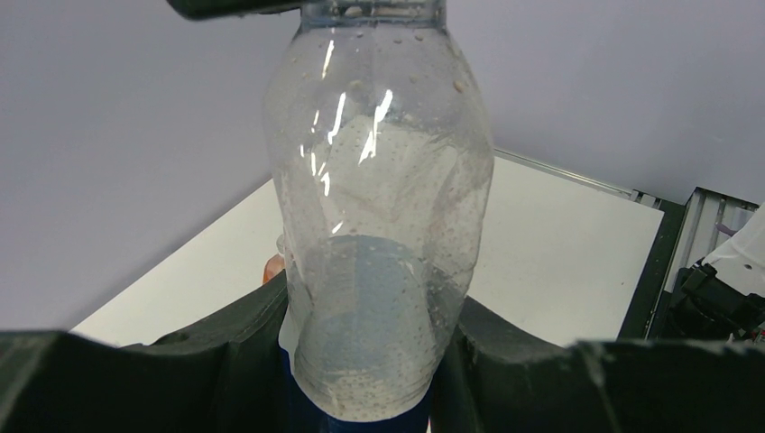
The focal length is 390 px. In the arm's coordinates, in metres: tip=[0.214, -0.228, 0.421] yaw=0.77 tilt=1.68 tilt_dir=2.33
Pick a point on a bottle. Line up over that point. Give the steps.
Bottle: at (357, 266)
Where the gripper would land: below the picture
Error right in the picture ≈ 0.006 m
Error up in the picture ≈ -0.052 m (measured in the arm's xy plane; from this camera angle, the point appears above the landing spot)
Picture right, in the arm's axes = (cos(yaw), sin(yaw)) = (cos(0.77), sin(0.77)) = (0.718, 0.696)
Picture up, in the arm's axes = (-sin(yaw), cos(yaw)) = (-0.696, 0.718)
Move = error right · picture right + error up · picture up = 0.006 · (0.718, 0.696) + (-0.052) · (-0.696, 0.718) = (0.040, -0.033) m
New position = tip + move = (0.214, -0.228) + (0.040, -0.033) = (0.254, -0.261) m
Length of the move = √(0.040² + (-0.033)²) = 0.052 m
Lined up already (within 0.02 m)? 0.052 ≥ 0.02, so no
